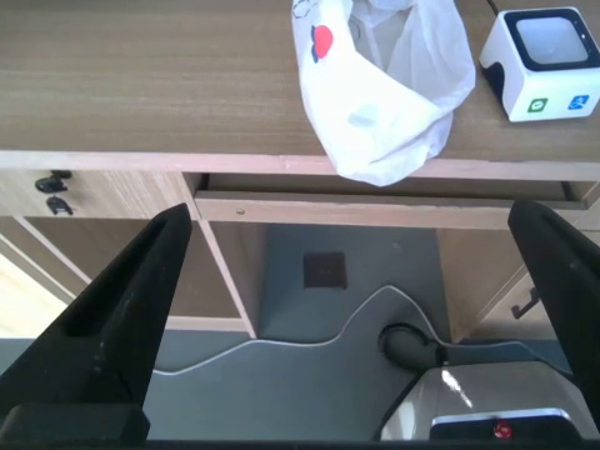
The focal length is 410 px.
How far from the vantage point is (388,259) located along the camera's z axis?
3.733 ft

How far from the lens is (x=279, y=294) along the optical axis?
109.5cm

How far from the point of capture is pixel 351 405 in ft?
3.097

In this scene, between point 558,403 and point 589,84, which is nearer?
point 589,84

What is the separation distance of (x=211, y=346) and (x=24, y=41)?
736 mm

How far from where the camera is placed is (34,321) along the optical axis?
881mm

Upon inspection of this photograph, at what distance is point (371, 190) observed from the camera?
1.752 ft

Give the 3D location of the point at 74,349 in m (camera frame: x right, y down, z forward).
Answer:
(-0.043, 0.024, 0.080)

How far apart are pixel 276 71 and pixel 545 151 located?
0.315m

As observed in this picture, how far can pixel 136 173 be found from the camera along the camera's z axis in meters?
0.488

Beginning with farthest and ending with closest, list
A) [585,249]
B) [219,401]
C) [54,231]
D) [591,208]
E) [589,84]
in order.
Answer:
[219,401] > [54,231] > [591,208] > [589,84] > [585,249]

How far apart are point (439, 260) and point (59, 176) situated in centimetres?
94.1

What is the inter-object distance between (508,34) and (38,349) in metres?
0.504

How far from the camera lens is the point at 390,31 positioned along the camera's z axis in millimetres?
547

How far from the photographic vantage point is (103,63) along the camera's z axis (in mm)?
525

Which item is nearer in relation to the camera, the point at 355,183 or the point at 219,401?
the point at 355,183

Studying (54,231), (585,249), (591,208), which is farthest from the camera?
(54,231)

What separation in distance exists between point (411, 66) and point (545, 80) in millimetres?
145

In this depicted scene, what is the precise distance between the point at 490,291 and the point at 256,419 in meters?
0.581

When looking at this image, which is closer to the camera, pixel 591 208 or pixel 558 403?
pixel 591 208

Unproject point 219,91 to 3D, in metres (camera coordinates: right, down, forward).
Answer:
(-0.092, -0.154, 0.490)

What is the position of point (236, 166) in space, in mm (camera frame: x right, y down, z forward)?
(-65, -60, 443)

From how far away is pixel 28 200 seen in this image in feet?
1.766
